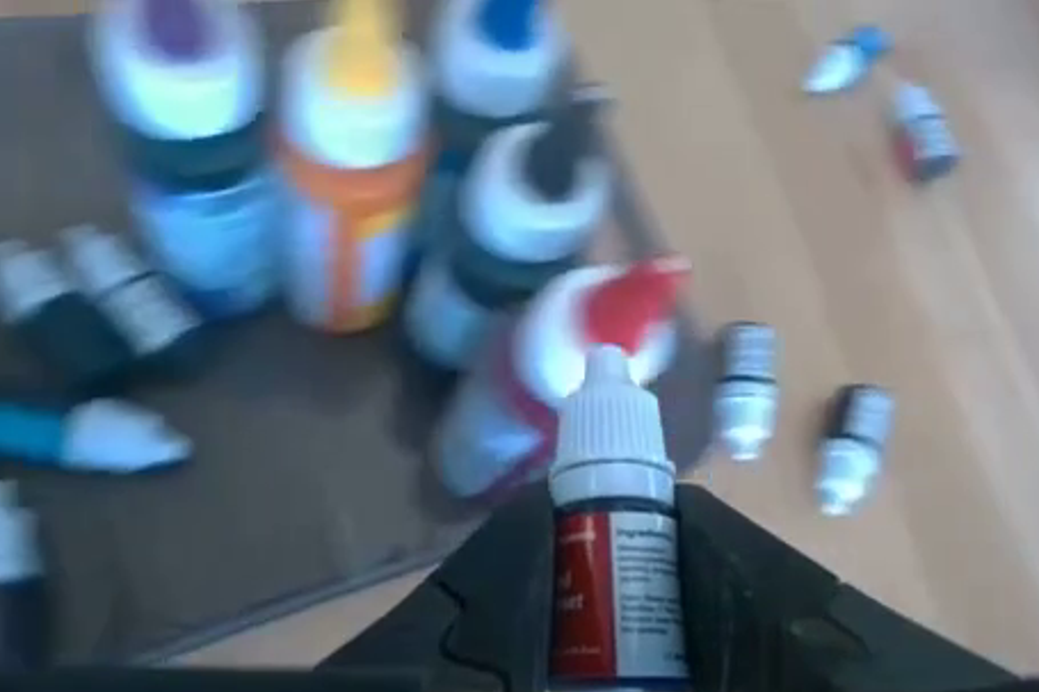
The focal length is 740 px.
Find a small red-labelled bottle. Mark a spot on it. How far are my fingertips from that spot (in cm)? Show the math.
Where the fingertips would meet: at (599, 531), depth ≈ 10.9 cm
Small red-labelled bottle: at (613, 576), depth ≈ 8.9 cm
Ahead = object depth - fingertip depth = 8.9 - 10.9 = -2.0 cm
Right of the fingertips ≈ 0.0 cm
Down from the fingertips ≈ 0.2 cm
Distance = sqrt(ahead^2 + right^2 + down^2) = sqrt((-2.0)^2 + 0.0^2 + 0.2^2) = 2.0 cm
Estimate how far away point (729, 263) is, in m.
0.287
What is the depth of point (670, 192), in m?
0.289
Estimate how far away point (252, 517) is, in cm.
20.5
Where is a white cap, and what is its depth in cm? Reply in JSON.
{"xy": [613, 430], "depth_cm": 10.0}
